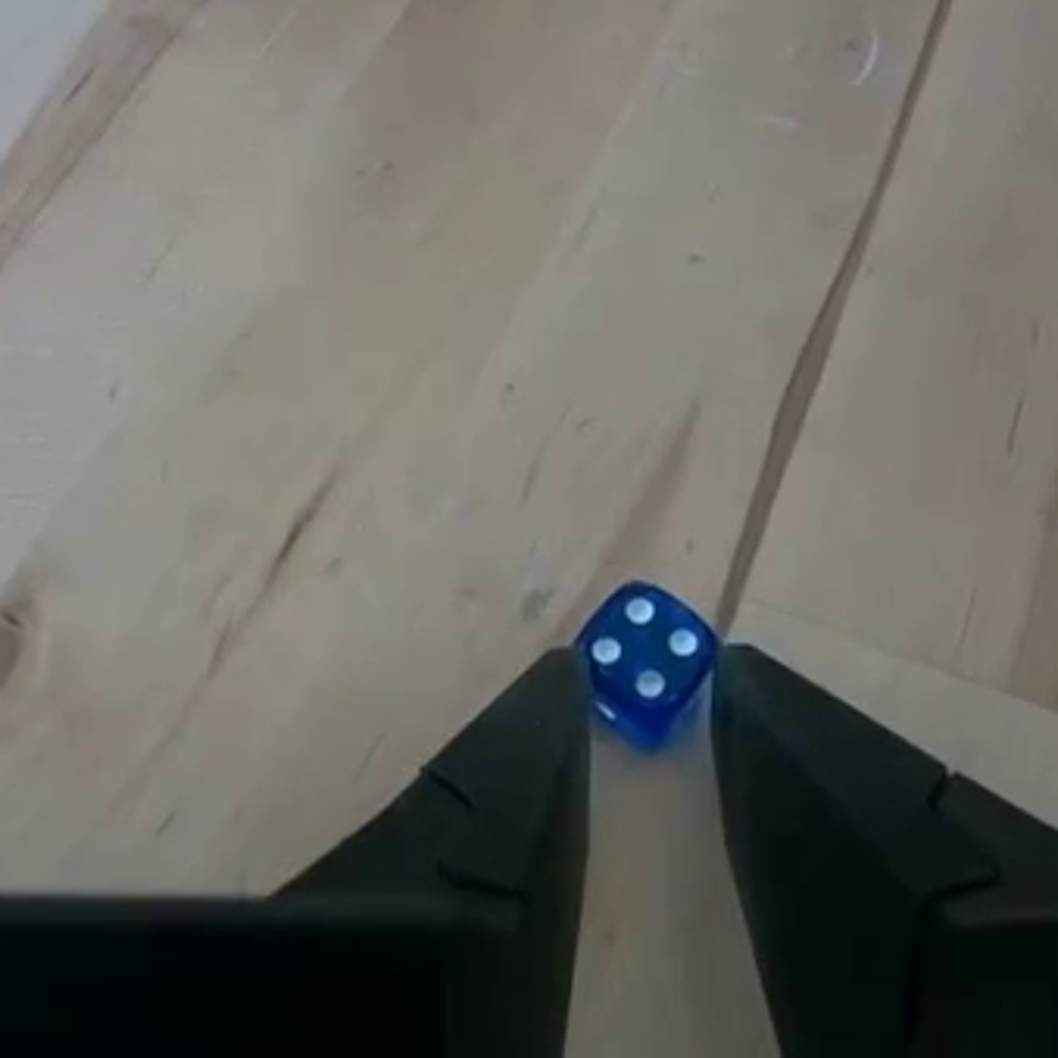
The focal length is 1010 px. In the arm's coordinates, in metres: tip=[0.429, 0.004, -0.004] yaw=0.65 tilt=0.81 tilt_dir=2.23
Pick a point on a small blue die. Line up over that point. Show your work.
Small blue die: at (644, 663)
Going straight down, the gripper lands at: (653, 689)
Gap right in the image ≈ 0.000 m
Gap up in the image ≈ 0.003 m
Image right, in the arm's axes = (cos(yaw), sin(yaw)) = (cos(0.65), sin(0.65)) = (0.796, 0.605)
Image up, in the arm's axes = (-sin(yaw), cos(yaw)) = (-0.605, 0.796)
Move = gap right · image right + gap up · image up = 0.000 · (0.796, 0.605) + 0.003 · (-0.605, 0.796) = (-0.002, 0.002) m
Goal = tip + move = (0.429, 0.004) + (-0.002, 0.002) = (0.427, 0.006) m
Distance to move = √((-0.002)² + 0.002²) = 0.003 m
Lined up before the move (within 0.02 m)? 0.003 < 0.02, so yes
